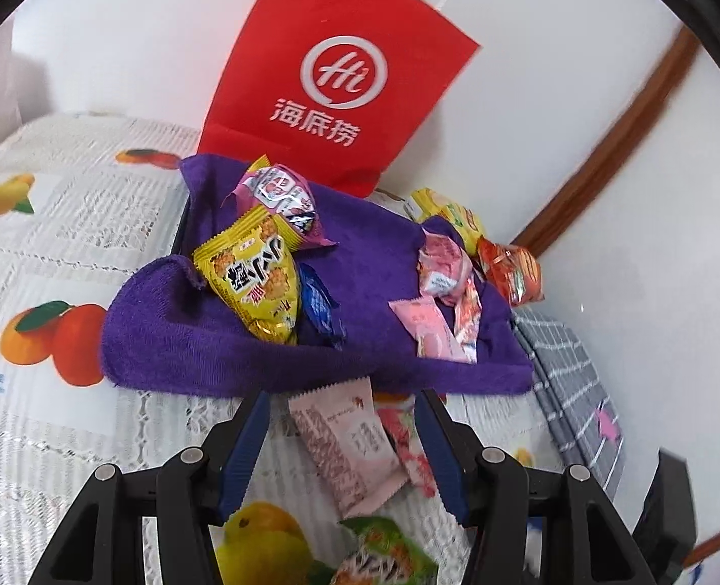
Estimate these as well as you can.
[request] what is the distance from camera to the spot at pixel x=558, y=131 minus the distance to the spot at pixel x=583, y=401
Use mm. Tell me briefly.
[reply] My estimate is 116mm.
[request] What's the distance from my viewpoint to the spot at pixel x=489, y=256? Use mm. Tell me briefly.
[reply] It's roughly 465mm from the lens.
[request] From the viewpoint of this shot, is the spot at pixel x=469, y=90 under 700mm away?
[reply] yes
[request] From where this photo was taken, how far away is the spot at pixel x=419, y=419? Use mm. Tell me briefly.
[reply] Roughly 106mm.
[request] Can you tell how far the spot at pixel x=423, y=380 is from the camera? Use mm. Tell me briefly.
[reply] I'd say 212mm.
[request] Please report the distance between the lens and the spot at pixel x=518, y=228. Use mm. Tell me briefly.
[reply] Roughly 685mm from the viewpoint.
